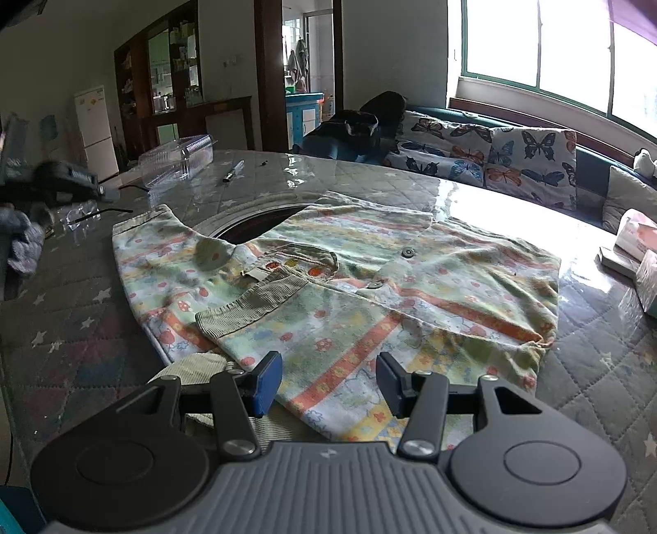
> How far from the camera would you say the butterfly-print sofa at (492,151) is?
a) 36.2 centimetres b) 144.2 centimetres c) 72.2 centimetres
b)
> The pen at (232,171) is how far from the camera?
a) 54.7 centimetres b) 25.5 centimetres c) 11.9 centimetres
a)
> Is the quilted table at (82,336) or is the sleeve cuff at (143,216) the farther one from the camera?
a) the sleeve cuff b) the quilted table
a)
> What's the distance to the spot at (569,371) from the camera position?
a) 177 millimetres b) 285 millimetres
a)
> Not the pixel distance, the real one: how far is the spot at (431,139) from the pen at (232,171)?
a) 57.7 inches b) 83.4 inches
a)
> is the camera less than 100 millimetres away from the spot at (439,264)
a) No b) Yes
a)
